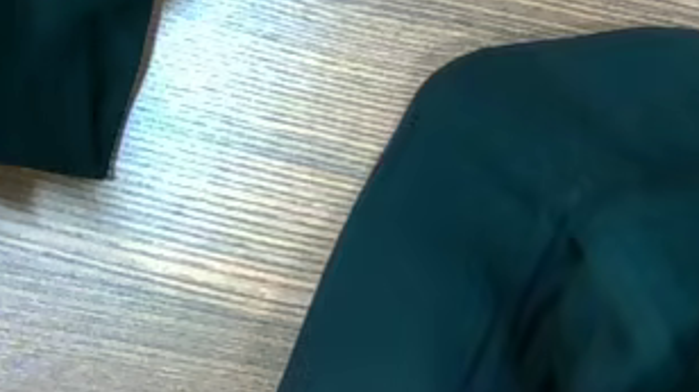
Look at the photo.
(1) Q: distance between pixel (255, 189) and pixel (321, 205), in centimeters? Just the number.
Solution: 2.1
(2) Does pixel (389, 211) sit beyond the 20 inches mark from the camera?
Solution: no
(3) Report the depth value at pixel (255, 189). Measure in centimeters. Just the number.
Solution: 23.9
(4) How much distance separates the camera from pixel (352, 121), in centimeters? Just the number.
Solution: 23.4
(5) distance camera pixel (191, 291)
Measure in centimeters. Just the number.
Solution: 24.4
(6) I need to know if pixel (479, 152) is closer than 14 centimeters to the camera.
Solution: no
